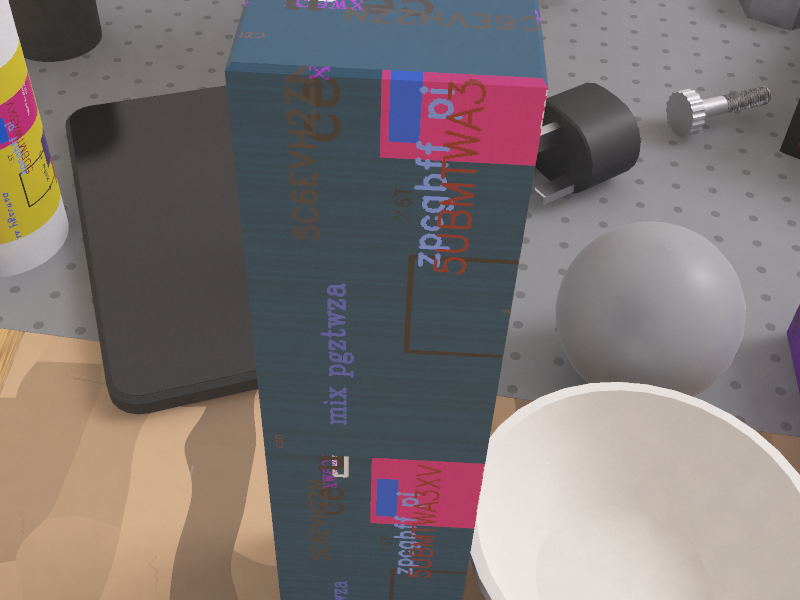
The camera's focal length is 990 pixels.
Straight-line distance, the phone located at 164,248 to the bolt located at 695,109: 21.9 centimeters.
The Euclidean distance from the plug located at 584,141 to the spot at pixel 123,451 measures 19.6 centimeters.
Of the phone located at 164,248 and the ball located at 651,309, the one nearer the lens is the ball.
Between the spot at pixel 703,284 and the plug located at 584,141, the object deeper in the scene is the plug located at 584,141.
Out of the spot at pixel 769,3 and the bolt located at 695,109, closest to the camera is the bolt located at 695,109.
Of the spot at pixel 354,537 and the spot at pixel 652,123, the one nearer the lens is the spot at pixel 354,537.
